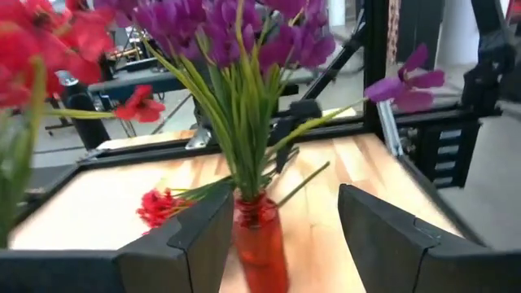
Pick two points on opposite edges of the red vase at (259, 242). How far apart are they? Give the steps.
Real size ≈ 4.7 cm
Edge pixels: (236, 246), (282, 240)
Size in the image = √((282 − 236)² + (246 − 240)²) = 46 px
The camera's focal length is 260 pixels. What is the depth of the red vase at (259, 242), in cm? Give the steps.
Distance from the camera = focal length × real size ÷ size in the image = 260 × 4.7 ÷ 46 = 26.6 cm
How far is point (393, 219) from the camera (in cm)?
7.3
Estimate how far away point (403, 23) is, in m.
3.89
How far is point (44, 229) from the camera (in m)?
0.47
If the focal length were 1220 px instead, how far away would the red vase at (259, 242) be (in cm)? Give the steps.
Distance from the camera = focal length × real size ÷ size in the image = 1220 × 4.7 ÷ 46 = 124.7 cm
